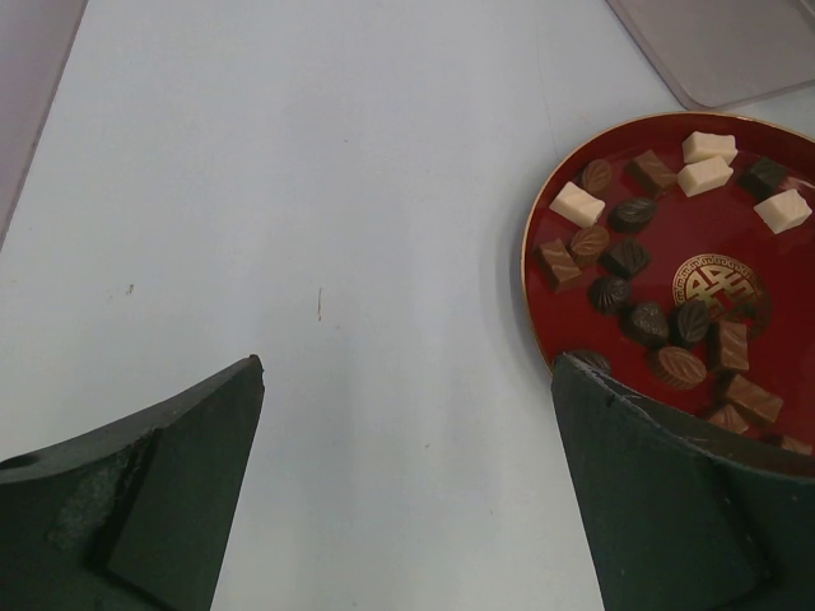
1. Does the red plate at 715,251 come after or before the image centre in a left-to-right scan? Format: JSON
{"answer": "after"}
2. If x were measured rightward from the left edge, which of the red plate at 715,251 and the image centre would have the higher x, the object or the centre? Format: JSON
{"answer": "the object"}
